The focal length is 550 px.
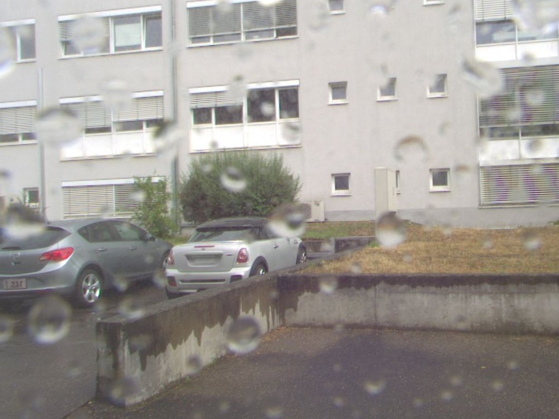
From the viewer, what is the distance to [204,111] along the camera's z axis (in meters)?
23.1

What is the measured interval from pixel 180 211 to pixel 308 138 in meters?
5.04

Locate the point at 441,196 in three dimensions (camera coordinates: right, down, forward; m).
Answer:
(5.48, -0.40, 18.02)

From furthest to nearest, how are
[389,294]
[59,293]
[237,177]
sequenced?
[237,177] > [59,293] > [389,294]

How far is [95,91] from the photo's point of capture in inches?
845

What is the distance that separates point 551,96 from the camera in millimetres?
19416

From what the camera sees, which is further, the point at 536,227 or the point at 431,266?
the point at 536,227

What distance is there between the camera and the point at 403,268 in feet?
24.3

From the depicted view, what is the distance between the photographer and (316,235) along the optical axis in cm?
1484

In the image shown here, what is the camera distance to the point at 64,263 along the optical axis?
9.36 metres

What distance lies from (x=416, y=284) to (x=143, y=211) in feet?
44.0

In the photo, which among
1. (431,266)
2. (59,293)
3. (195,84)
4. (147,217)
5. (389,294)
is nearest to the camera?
(389,294)

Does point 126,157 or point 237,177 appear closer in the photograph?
point 237,177

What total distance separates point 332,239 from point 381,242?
1.61 m

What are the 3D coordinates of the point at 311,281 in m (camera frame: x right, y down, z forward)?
(0.42, 0.87, 6.86)

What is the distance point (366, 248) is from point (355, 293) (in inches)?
199

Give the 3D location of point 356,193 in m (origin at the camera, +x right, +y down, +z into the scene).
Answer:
(2.68, -0.52, 18.81)

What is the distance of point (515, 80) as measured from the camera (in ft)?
56.9

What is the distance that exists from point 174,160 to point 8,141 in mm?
7921

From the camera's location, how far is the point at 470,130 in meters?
17.8

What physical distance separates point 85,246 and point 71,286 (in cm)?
76

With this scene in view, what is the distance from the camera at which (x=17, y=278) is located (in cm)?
940

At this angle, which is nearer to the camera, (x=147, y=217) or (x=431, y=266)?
(x=431, y=266)
